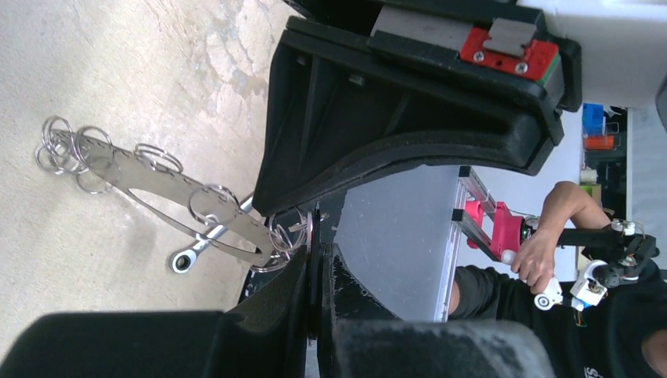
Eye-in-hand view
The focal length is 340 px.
- What distance is there between the point at x=419, y=19 and the point at x=459, y=71 in millimeters? Return JSON.
- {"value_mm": 19}
- What's the distance to the point at x=173, y=98 from the camera position in millimeters? Return JSON.
- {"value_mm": 286}
- What depth does the camera see the point at x=98, y=192 at in millimeters? Return JSON.
- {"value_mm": 245}
